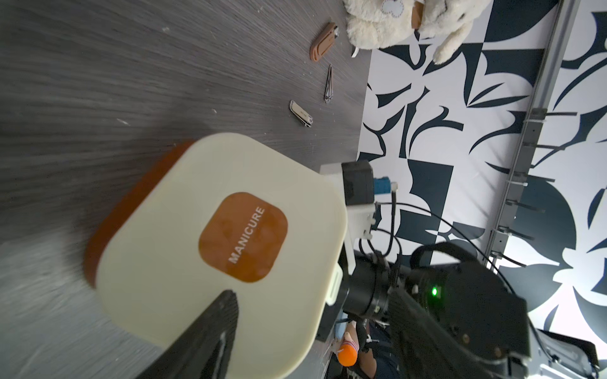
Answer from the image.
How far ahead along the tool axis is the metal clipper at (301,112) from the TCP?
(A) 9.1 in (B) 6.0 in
A

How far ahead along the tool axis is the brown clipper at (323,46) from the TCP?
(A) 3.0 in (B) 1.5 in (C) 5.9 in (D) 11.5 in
D

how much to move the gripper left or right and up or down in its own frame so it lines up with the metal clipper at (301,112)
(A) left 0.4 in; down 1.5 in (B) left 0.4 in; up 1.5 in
B

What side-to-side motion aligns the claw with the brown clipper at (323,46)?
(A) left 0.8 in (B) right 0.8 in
B

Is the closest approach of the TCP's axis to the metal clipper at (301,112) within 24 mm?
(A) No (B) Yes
A

